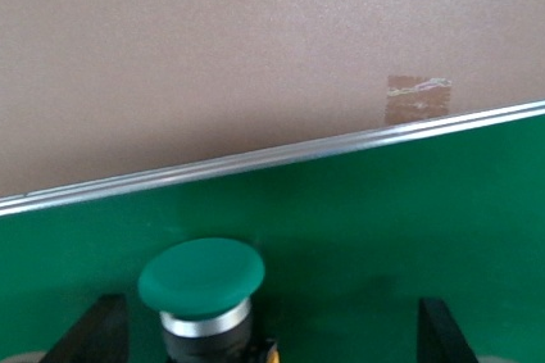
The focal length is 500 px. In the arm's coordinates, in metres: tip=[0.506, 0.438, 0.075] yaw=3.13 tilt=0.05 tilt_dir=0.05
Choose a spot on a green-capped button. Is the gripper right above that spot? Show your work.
Green-capped button: at (201, 299)
Going straight down, the gripper lands at: (280, 297)
Offset right in the picture ~ -0.021 m
Offset up in the picture ~ 0.011 m
Picture right, in the arm's axes = (cos(yaw), sin(yaw)) = (cos(3.13), sin(3.13)) = (-1.000, 0.012)
Picture up, in the arm's axes = (-sin(yaw), cos(yaw)) = (-0.012, -1.000)
Move = offset right * picture right + offset up * picture up = -0.021 * (-1.000, 0.012) + 0.011 * (-0.012, -1.000) = (0.021, -0.011) m
New position = tip + move = (0.506, 0.438) + (0.021, -0.011) = (0.527, 0.427) m
Length of the move = sqrt(0.021**2 + (-0.011)**2) = 0.024 m
Lined up (within 0.02 m)? 0.024 >= 0.02, so no
